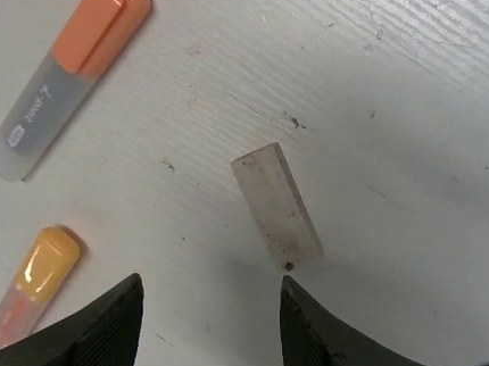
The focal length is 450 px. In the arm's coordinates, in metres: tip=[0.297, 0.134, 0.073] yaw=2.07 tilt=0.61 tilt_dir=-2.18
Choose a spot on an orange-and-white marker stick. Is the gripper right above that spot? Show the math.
Orange-and-white marker stick: pixel (113, 7)
Spot straight below the gripper: (256, 226)
Gap right in the picture ≈ -0.056 m
Gap up in the picture ≈ 0.091 m
Picture right, in the arm's axes = (cos(yaw), sin(yaw)) = (cos(2.07), sin(2.07)) = (-0.479, 0.878)
Picture up, in the arm's axes = (-sin(yaw), cos(yaw)) = (-0.878, -0.479)
Move = gap right * picture right + gap up * picture up = -0.056 * (-0.479, 0.878) + 0.091 * (-0.878, -0.479) = (-0.053, -0.093) m
Target = tip + move = (0.297, 0.134) + (-0.053, -0.093) = (0.244, 0.041) m
Distance to move = sqrt((-0.053)^2 + (-0.093)^2) = 0.107 m
Lined up (within 0.02 m)? 0.107 >= 0.02, so no
